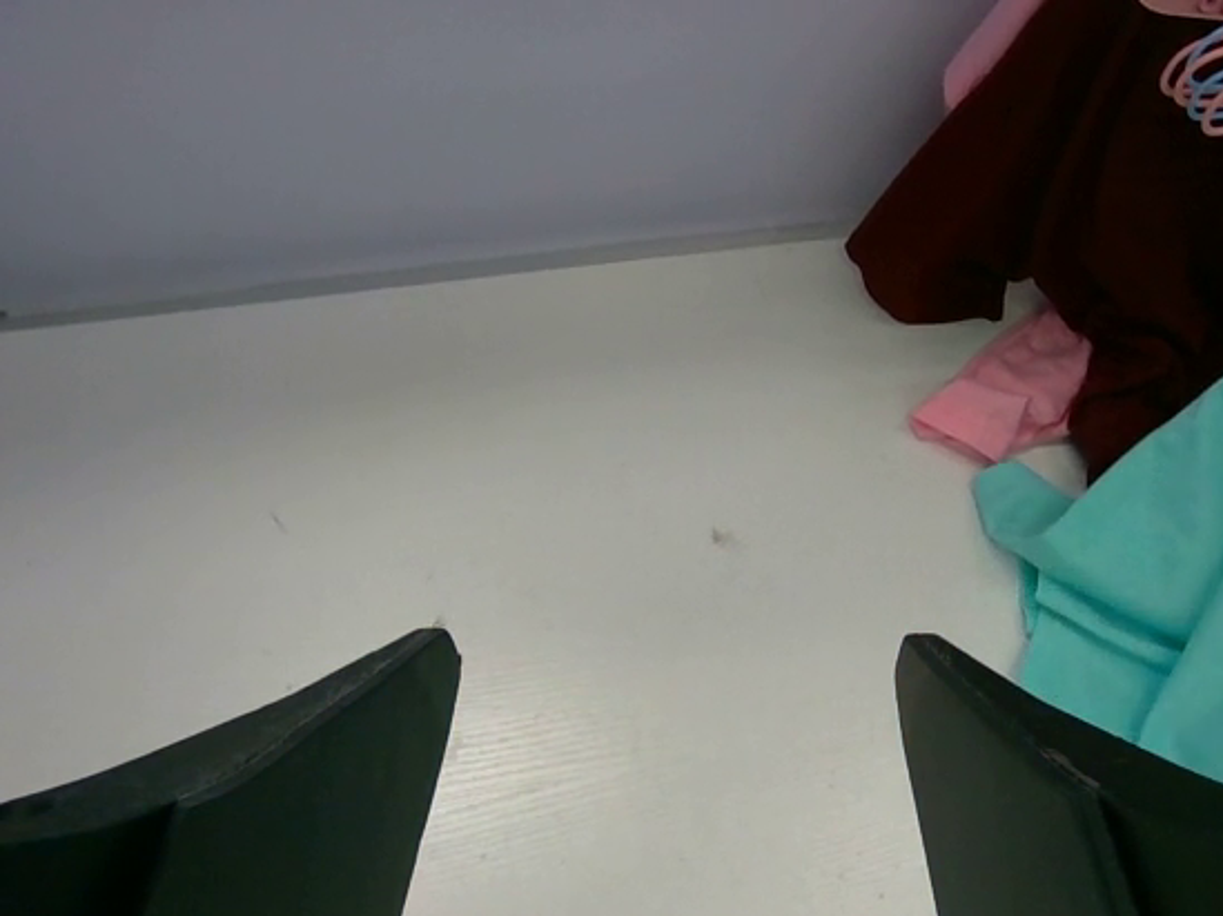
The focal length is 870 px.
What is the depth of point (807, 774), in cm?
53.3
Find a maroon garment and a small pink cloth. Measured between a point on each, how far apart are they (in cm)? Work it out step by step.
Maroon garment: pixel (1166, 235), depth ≈ 60.7 cm
Small pink cloth: pixel (1008, 406), depth ≈ 63.5 cm
Gap across the image ≈ 15.6 cm
Depth gap = 63.5 − 60.7 = 2.8 cm
Straight-line distance = √(gap across the image² + depth gap²) = √(15.6² + 2.8²) = 15.8 cm
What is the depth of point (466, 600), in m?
0.561
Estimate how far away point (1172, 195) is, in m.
0.588
